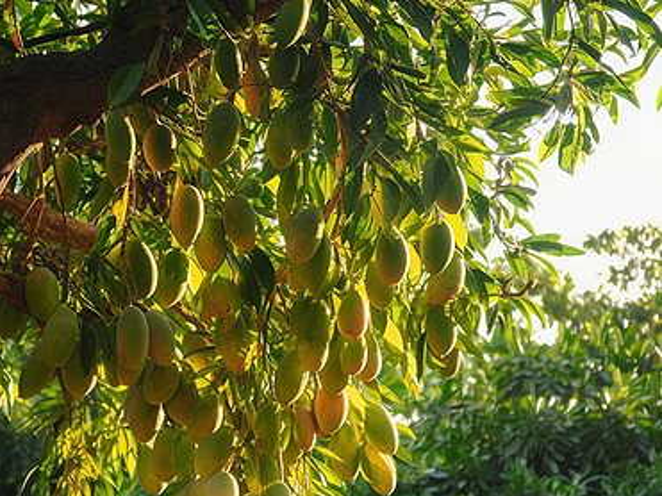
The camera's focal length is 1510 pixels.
Comparing the green leaf located at [521, 113] and the thick branch located at [49, 222], the more distant object is the thick branch.
The 3D distance between the thick branch located at [49, 222] and the green leaf located at [521, 113] comes to 0.97 m.
